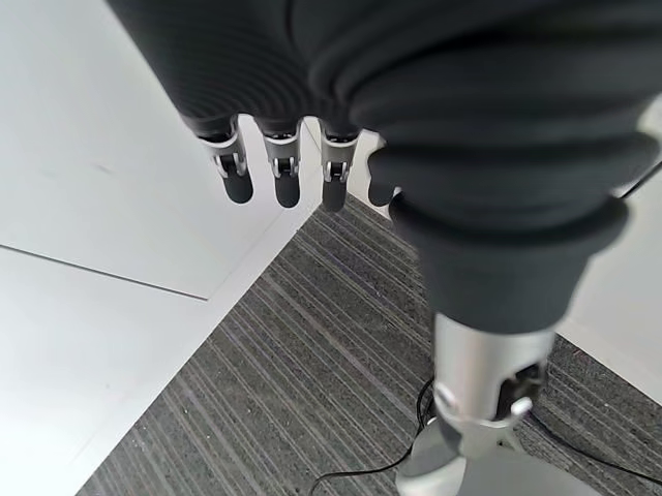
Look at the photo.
what depth is the surface at (168, 254) at
[A] 2611 millimeters
[B] 1530 millimeters
[C] 525 millimeters
[D] 896 millimeters
-> [C] 525 millimeters
For this image, determine the depth of the surface at (606, 419).
[A] 275 millimeters
[B] 496 millimeters
-> [B] 496 millimeters
what's the gap in depth from the surface at (191, 62) to the surface at (374, 407)
[A] 554 millimeters
[B] 1124 millimeters
[C] 273 millimeters
[D] 134 millimeters
-> [A] 554 millimeters
